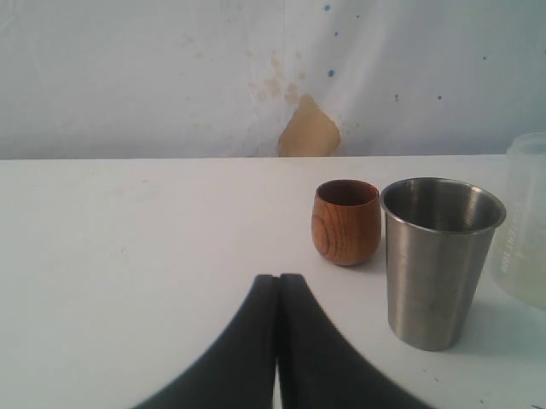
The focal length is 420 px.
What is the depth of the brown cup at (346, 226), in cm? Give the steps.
Actual size ≈ 9.0 cm
Opposite edges: (346, 180), (346, 265)
Size in pixels = 265 − 180 = 85 px
Distance from the camera = focal length × actual size / size in pixels = 420 × 9.0 / 85 = 44.5 cm
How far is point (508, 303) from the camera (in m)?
0.392
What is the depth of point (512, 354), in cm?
33.9
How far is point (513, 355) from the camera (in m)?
0.338
